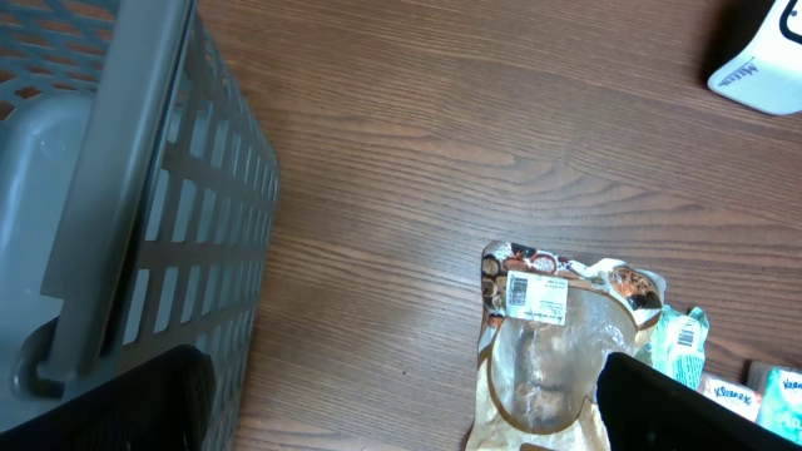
Answer farther or closer: relative to the camera, which way must the grey basket at (140, 169) move to reach the white barcode label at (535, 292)?
farther

Along the horizontal axis of the image, is the white barcode label left or right of the grey basket at (140, 169)?
right

Is the white barcode label skinnier than 0.02 metres?
Nope

quick one: in the image, would the grey basket at (140, 169) go down or up to get to the white barcode label?
down

